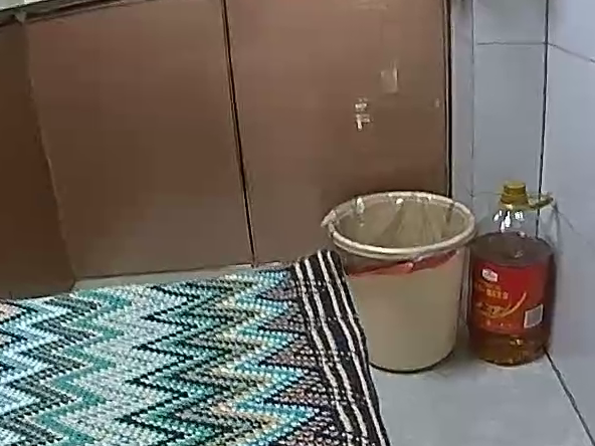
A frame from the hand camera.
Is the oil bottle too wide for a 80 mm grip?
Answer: Yep
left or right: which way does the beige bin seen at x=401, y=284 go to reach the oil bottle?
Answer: right
